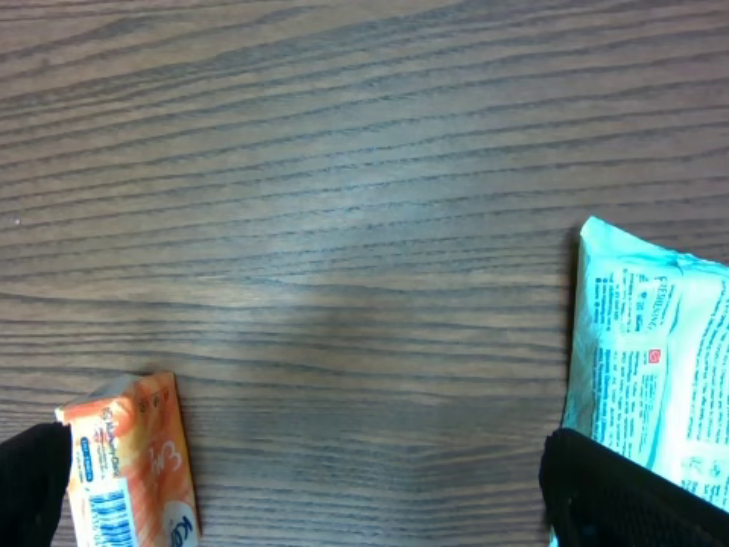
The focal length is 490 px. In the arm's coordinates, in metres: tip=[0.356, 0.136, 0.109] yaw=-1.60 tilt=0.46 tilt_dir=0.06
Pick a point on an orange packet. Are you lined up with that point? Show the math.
Orange packet: pixel (128, 488)
Spot straight below the gripper: (321, 360)
Error right in the picture ≈ -0.063 m
Error up in the picture ≈ -0.037 m
Picture right, in the arm's axes = (cos(yaw), sin(yaw)) = (cos(-1.60), sin(-1.60)) = (-0.029, -1.000)
Picture up, in the arm's axes = (-sin(yaw), cos(yaw)) = (1.000, -0.029)
Move = error right · picture right + error up · picture up = -0.063 · (-0.029, -1.000) + (-0.037) · (1.000, -0.029) = (-0.035, 0.064) m
Goal = tip + move = (0.356, 0.136) + (-0.035, 0.064) = (0.321, 0.200) m
Length of the move = √((-0.035)² + 0.064²) = 0.073 m
Lined up (within 0.02 m)? 0.073 ≥ 0.02, so no
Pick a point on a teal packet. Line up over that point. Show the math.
Teal packet: pixel (685, 328)
Spot straight below the gripper: (321, 360)
Error right in the picture ≈ 0.131 m
Error up in the picture ≈ 0.018 m
Picture right, in the arm's axes = (cos(yaw), sin(yaw)) = (cos(-1.60), sin(-1.60)) = (-0.029, -1.000)
Picture up, in the arm's axes = (-sin(yaw), cos(yaw)) = (1.000, -0.029)
Move = error right · picture right + error up · picture up = 0.131 · (-0.029, -1.000) + 0.018 · (1.000, -0.029) = (0.014, -0.132) m
Goal = tip + move = (0.356, 0.136) + (0.014, -0.132) = (0.370, 0.004) m
Length of the move = √(0.014² + (-0.132)²) = 0.133 m
Lined up before the move (within 0.02 m)? 0.133 ≥ 0.02, so no
